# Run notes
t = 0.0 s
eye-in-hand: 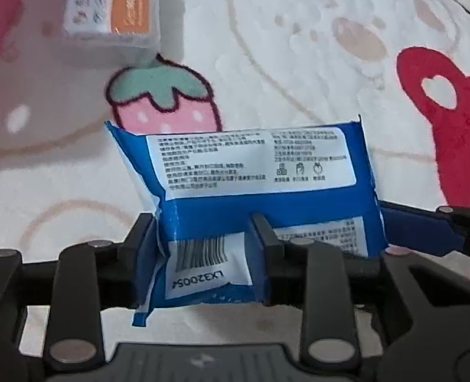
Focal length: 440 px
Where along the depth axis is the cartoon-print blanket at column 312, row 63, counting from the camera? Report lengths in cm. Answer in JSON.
{"answer_cm": 28.7}

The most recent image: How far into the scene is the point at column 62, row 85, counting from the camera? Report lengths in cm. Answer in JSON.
{"answer_cm": 23.2}

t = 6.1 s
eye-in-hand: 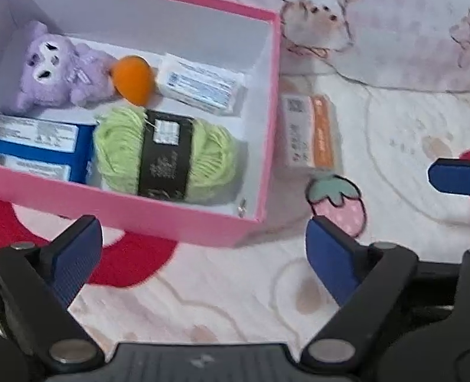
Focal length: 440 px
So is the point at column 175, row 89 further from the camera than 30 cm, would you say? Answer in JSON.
{"answer": true}

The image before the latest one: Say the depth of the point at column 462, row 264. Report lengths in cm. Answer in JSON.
{"answer_cm": 26.5}

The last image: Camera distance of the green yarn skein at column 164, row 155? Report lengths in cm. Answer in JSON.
{"answer_cm": 35.7}

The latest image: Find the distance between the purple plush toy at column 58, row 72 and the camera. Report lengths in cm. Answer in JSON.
{"answer_cm": 39.1}

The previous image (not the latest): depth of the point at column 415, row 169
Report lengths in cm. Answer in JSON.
{"answer_cm": 28.2}

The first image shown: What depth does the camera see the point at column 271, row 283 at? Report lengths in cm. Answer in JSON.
{"answer_cm": 10.6}

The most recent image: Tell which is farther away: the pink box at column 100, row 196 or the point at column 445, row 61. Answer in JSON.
{"answer": "point at column 445, row 61"}

